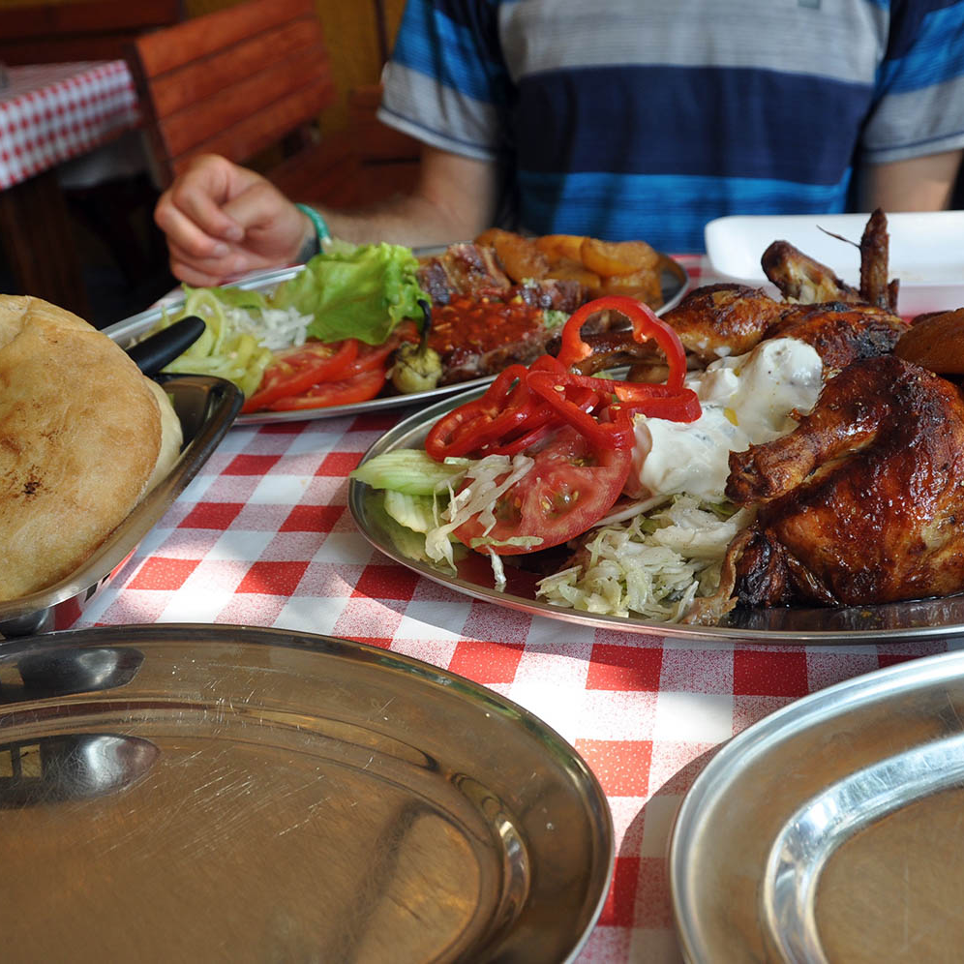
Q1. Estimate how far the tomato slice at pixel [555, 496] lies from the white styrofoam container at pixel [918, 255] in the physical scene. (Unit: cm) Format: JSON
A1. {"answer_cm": 38.4}

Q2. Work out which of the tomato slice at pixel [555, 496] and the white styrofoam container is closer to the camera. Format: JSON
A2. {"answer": "tomato slice"}

